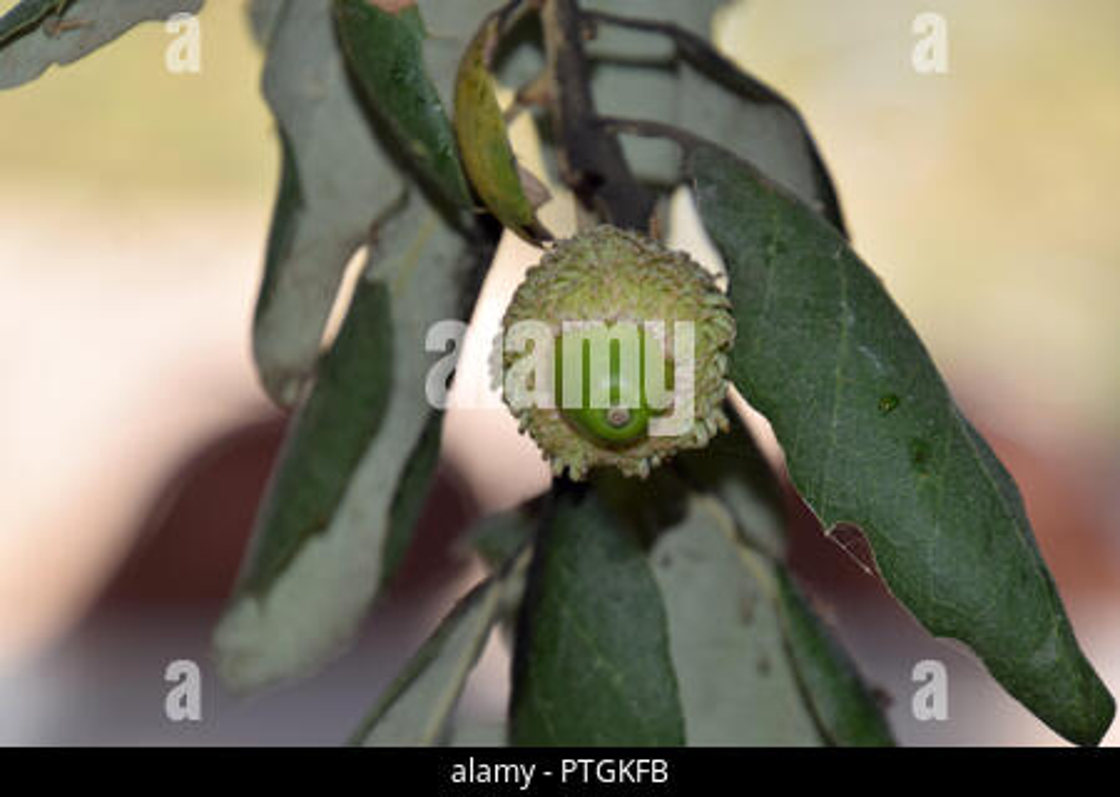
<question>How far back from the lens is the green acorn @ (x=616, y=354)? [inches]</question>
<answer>6.9 inches.</answer>
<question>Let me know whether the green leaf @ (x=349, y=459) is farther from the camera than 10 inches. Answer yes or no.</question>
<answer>No.</answer>
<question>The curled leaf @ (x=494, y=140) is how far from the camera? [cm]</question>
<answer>17.4 centimeters.</answer>
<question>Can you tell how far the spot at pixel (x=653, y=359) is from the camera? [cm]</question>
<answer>17.5 centimeters.</answer>
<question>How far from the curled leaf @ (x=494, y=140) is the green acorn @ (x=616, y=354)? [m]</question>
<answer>0.019 meters.</answer>
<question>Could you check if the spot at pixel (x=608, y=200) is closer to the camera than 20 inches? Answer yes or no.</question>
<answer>Yes.</answer>
